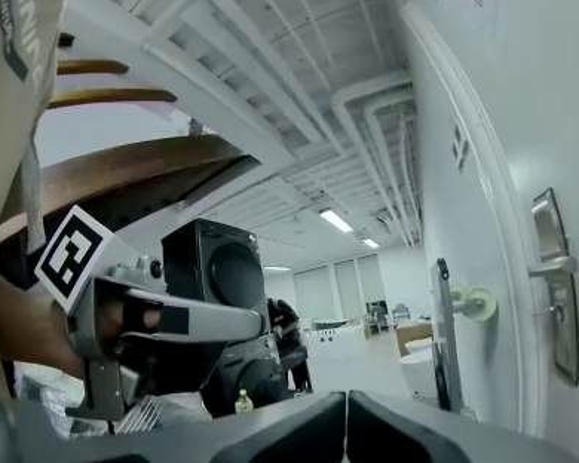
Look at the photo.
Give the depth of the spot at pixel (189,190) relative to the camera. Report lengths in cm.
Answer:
About 261.1cm from the camera.
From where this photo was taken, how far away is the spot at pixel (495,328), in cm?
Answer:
It's about 53.0cm away.
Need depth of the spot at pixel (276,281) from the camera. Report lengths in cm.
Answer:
The spot at pixel (276,281) sits about 585.3cm away.
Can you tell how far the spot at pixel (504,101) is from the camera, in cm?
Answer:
Its depth is about 29.8cm.
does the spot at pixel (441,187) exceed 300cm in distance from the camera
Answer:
no
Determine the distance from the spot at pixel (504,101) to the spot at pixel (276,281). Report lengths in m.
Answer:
Close to 5.820m.
